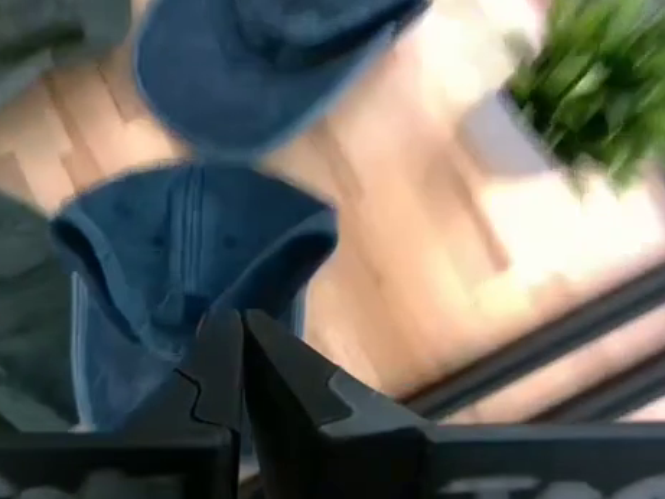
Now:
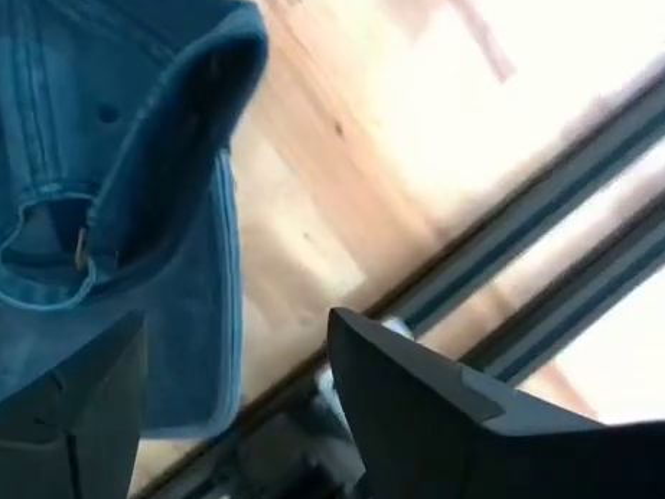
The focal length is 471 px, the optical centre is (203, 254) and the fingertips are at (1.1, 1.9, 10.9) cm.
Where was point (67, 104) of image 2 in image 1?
[209, 236]
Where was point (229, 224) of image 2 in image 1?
[298, 329]
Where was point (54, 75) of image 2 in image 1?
[206, 219]
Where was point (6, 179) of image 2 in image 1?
[164, 275]
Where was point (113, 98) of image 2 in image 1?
[235, 233]
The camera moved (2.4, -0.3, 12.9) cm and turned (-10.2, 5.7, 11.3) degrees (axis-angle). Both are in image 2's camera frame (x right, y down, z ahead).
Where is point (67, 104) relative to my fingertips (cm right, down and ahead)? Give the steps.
Same point in image 1: (209, 236)
Lens distortion: small
Without the rotation = (209, 236) rotated by (10.2, -5.7, -11.3) degrees = (150, 155)
Shift in x = 150 − 67 = 83 px
Pixels from centre = 150 − 203 = -53 px
Depth = (focal length × move right − pixels from centre × move ahead) ÷ shift = (471 × 2.4 − (-53) × 12.9) ÷ 83 = (1130.4 − (-683.7)) ÷ 83 = 1814.1 ÷ 83 = 21.9 cm
Right of the camera = (x − centre x) × depth ÷ focal length = (67 − 203) × 21.9 ÷ 471 = -6.3 cm
Down from the camera = (y − centre y) × depth ÷ focal length = (104 − 254) × 21.9 ÷ 471 = -7.0 cm
Offset = (right, down, depth) − fingertips = (-6.3, -7.0, 21.9) − (1.1, 1.9, 10.9) = (-7.4, -8.9, 11.0) cm
Between the fingers? no
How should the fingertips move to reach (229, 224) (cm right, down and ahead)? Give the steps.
Same point in image 1: (298, 329)
Lens distortion: small
Without the rotation = (298, 329) rotated by (10.2, -5.7, -11.3) degrees = (254, 230)
Shift in x = 254 − 229 = 25 px
Pixels from centre = 254 − 203 = 51 px
Depth = (focal length × move right − pixels from centre × move ahead) ÷ shift = (471 × 2.4 − 51 × 12.9) ÷ 25 = (1130.4 − 657.9) ÷ 25 = 472.5 ÷ 25 = 18.9 cm
Right of the camera = (x − centre x) × depth ÷ focal length = (229 − 203) × 18.9 ÷ 471 = 1.0 cm
Down from the camera = (y − centre y) × depth ÷ focal length = (224 − 254) × 18.9 ÷ 471 = -1.2 cm
Offset = (right, down, depth) − fingertips = (1.0, -1.2, 18.9) − (1.1, 1.9, 10.9) = (-0.1, -3.1, 8.0) cm
Between the fingers? no
